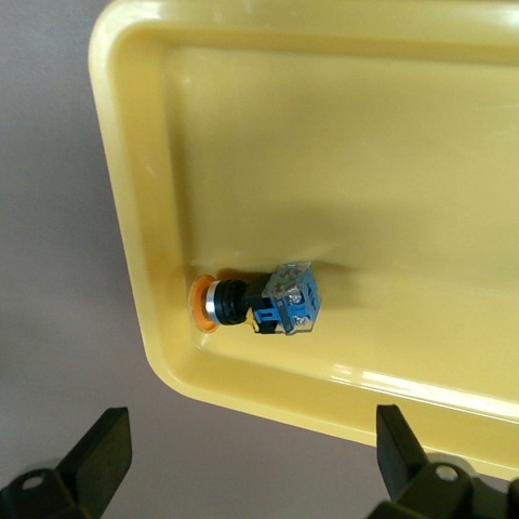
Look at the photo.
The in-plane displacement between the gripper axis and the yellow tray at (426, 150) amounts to 8.4 cm to the right and 10.9 cm up.
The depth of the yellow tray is 21.0 cm.
